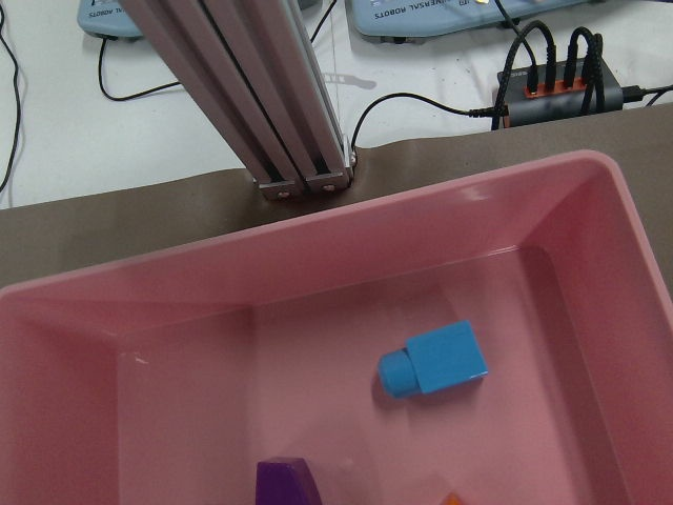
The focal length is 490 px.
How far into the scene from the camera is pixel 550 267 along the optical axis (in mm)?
305

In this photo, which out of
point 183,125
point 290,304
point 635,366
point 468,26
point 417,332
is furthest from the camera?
point 183,125

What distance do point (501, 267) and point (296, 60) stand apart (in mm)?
180

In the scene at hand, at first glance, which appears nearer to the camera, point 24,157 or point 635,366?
point 635,366

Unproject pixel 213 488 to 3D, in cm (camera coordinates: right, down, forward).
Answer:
(-7.7, 14.9, 30.4)

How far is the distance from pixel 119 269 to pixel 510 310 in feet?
0.748

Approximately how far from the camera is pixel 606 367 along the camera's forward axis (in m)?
0.262

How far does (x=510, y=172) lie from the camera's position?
226 millimetres

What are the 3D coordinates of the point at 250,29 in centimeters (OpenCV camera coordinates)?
(-3.7, -9.5, 20.9)

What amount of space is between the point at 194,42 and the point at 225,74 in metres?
0.020

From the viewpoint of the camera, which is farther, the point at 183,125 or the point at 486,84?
the point at 183,125

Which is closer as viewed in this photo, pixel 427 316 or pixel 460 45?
pixel 427 316

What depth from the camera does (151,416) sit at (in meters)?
0.325

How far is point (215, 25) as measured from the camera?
20.6 cm

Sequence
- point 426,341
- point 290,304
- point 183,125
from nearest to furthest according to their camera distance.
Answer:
point 426,341
point 290,304
point 183,125

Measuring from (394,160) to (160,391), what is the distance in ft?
0.749

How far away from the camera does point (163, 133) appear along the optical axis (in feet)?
1.771

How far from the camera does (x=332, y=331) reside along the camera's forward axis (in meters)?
0.320

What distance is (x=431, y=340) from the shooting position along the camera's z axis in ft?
0.902

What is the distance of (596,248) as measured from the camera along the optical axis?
0.801ft

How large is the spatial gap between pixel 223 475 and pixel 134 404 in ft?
0.262

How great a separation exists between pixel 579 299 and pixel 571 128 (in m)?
0.126

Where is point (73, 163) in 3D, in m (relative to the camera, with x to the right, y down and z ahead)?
(-0.301, -0.099, 0.552)
